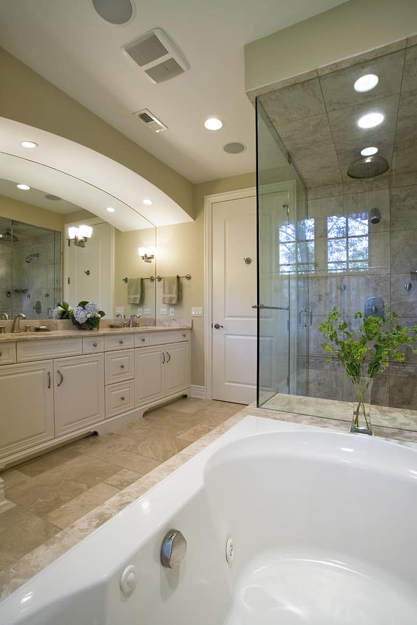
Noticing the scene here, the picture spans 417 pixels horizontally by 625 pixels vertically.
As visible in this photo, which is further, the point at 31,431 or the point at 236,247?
the point at 236,247

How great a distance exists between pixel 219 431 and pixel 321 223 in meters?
1.77

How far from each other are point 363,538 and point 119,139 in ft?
10.4

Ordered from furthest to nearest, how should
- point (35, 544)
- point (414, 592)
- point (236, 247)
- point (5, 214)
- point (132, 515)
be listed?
1. point (236, 247)
2. point (5, 214)
3. point (35, 544)
4. point (414, 592)
5. point (132, 515)

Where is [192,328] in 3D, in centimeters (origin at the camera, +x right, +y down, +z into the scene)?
(-19, 19, 395)

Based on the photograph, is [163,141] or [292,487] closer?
[292,487]

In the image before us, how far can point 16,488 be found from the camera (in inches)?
73.7

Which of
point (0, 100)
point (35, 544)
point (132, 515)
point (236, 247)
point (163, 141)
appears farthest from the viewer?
point (236, 247)

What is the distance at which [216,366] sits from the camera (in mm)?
3801

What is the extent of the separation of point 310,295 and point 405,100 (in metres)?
1.27

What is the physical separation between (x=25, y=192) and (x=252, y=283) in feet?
7.54

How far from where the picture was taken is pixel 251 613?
1.03 m

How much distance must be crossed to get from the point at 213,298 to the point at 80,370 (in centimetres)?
180

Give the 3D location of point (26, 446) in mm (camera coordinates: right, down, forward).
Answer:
(-1193, 882, 2109)

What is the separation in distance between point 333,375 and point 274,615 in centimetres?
141

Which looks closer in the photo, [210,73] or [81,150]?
[210,73]

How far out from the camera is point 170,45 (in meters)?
1.91

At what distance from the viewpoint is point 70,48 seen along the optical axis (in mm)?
1937

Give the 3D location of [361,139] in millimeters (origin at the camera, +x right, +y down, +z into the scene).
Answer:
(959, -1088, 2020)

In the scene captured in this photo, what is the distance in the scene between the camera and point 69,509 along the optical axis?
65.7 inches

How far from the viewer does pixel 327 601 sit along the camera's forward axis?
1071 millimetres

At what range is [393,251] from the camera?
2156 millimetres

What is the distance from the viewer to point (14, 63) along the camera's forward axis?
6.55ft
